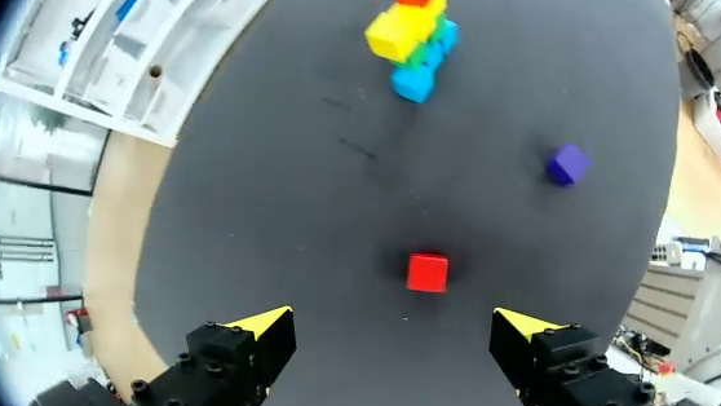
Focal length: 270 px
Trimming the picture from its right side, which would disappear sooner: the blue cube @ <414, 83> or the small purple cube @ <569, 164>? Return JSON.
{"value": "the small purple cube"}
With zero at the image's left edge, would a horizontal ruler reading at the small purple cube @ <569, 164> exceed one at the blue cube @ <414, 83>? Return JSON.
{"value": "yes"}
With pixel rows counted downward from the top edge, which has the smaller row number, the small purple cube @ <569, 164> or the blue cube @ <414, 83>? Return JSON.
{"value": "the blue cube"}
